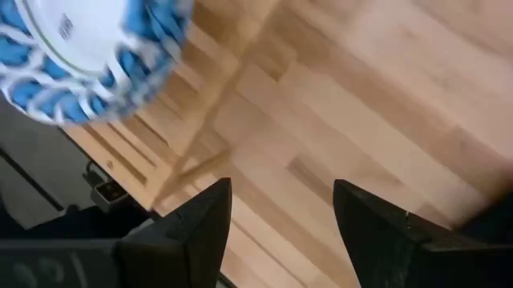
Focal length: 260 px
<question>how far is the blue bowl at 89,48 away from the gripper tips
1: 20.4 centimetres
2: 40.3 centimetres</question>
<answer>1</answer>
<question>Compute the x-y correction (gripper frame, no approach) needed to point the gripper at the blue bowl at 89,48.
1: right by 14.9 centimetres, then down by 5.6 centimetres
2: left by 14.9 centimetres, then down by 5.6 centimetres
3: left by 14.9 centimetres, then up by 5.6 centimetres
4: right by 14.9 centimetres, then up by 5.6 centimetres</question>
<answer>3</answer>
